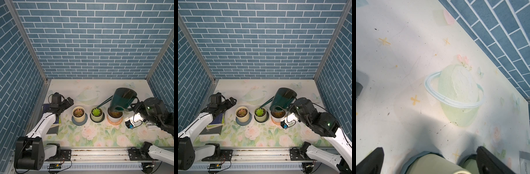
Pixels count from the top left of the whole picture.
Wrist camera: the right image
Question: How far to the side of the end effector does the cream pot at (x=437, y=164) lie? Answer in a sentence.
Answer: Laterally, the cream pot at (x=437, y=164) lies away from the gripper tips by 1.2 cm right.

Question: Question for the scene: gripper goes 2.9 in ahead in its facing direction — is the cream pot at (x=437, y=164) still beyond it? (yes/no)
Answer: no

